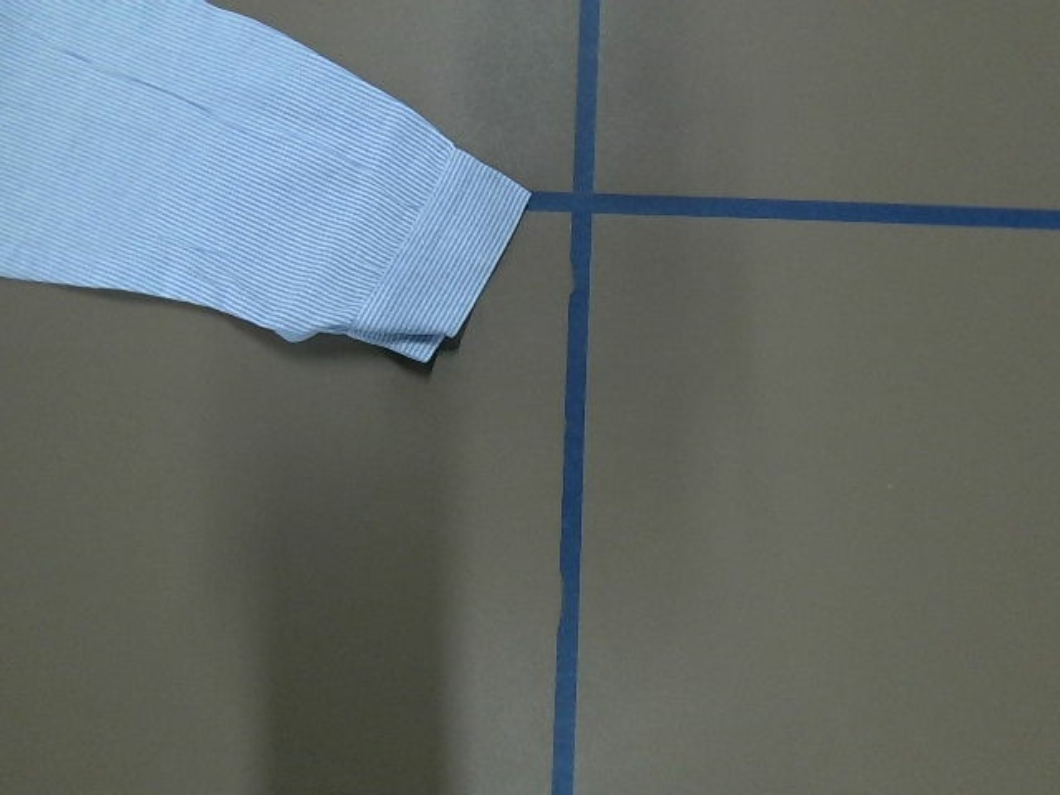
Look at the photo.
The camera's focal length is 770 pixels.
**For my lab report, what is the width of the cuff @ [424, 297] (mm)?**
about 43 millimetres

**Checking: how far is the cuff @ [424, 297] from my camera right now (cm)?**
about 36.8 centimetres

